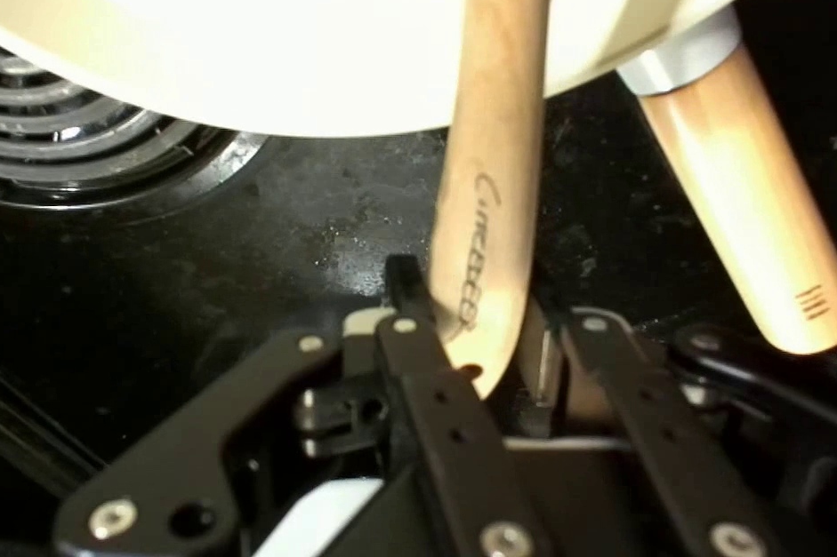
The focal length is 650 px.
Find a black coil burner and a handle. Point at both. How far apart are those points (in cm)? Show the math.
Black coil burner: pixel (11, 133), depth ≈ 25.5 cm
Handle: pixel (489, 180), depth ≈ 14.0 cm
Difference across the image ≈ 16.5 cm
Depth difference = 25.5 - 14.0 = 11.5 cm
Total distance = √(difference across the image² + depth difference²) = √(16.5² + 11.5²) = 20.1 cm
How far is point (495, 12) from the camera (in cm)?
13.5
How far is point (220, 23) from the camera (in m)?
0.196
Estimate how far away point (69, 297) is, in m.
0.325
